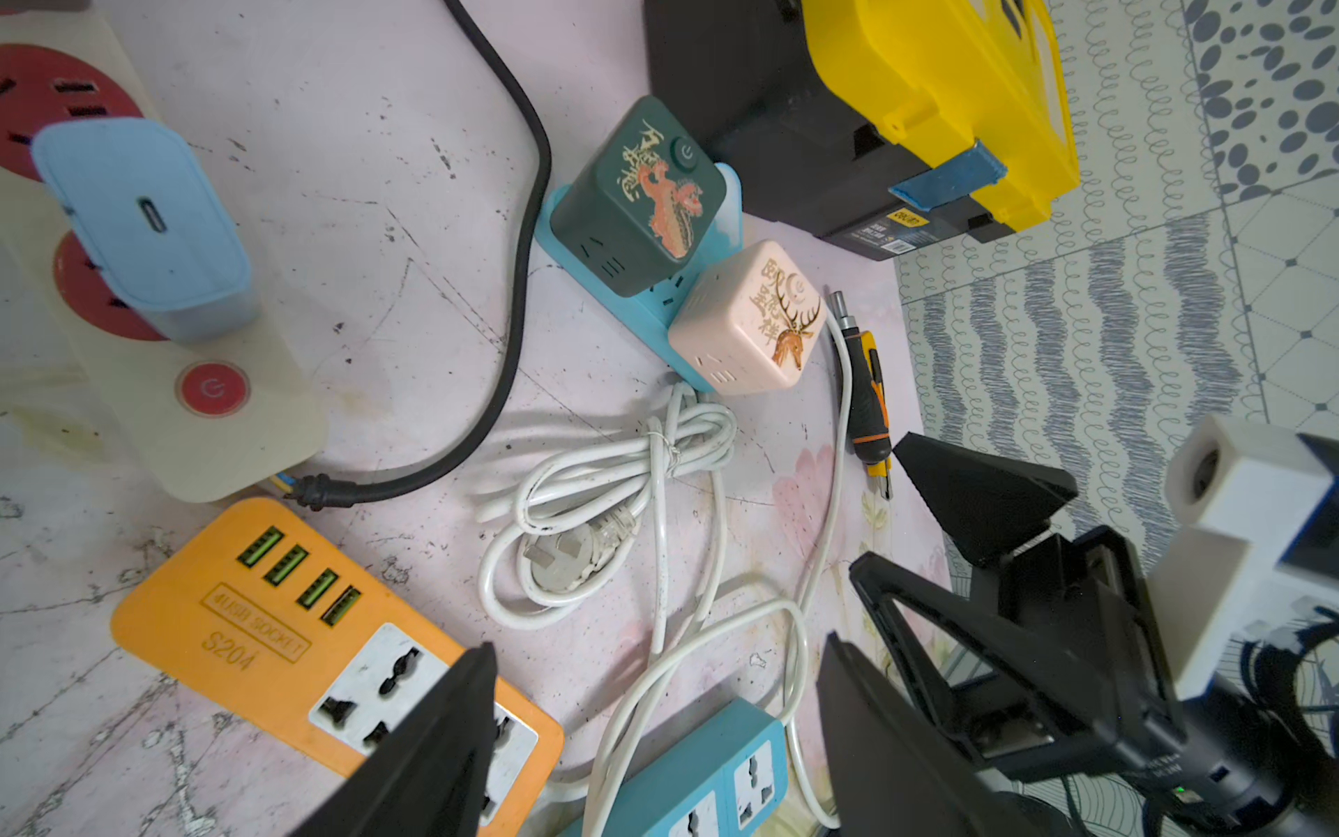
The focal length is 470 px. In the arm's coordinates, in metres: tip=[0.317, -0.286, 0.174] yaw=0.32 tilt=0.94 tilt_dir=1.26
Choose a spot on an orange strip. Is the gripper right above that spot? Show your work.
Orange strip: pixel (238, 629)
Going straight down, the gripper lands at: (444, 597)
Gap right in the image ≈ -0.069 m
Gap up in the image ≈ 0.000 m
Image right, in the arm's axes = (cos(yaw), sin(yaw)) = (cos(0.32), sin(0.32)) = (0.949, 0.315)
Image up, in the arm's axes = (-sin(yaw), cos(yaw)) = (-0.315, 0.949)
Move = gap right * image right + gap up * image up = -0.069 * (0.949, 0.315) + 0.000 * (-0.315, 0.949) = (-0.065, -0.022) m
Target = tip + move = (0.317, -0.286) + (-0.065, -0.022) = (0.252, -0.308) m
Distance to move = sqrt((-0.065)^2 + (-0.022)^2) = 0.069 m
Lined up (within 0.02 m)? 0.069 >= 0.02, so no
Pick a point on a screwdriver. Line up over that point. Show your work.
Screwdriver: pixel (866, 392)
Going straight down, the gripper lands at: (444, 597)
Gap right in the image ≈ 0.341 m
Gap up in the image ≈ 0.141 m
Image right, in the arm's axes = (cos(yaw), sin(yaw)) = (cos(0.32), sin(0.32)) = (0.949, 0.315)
Image up, in the arm's axes = (-sin(yaw), cos(yaw)) = (-0.315, 0.949)
Move = gap right * image right + gap up * image up = 0.341 * (0.949, 0.315) + 0.141 * (-0.315, 0.949) = (0.279, 0.241) m
Target = tip + move = (0.317, -0.286) + (0.279, 0.241) = (0.596, -0.045) m
Distance to move = sqrt(0.279^2 + 0.241^2) = 0.369 m
Lined up before moving (within 0.02 m)? 0.369 >= 0.02, so no
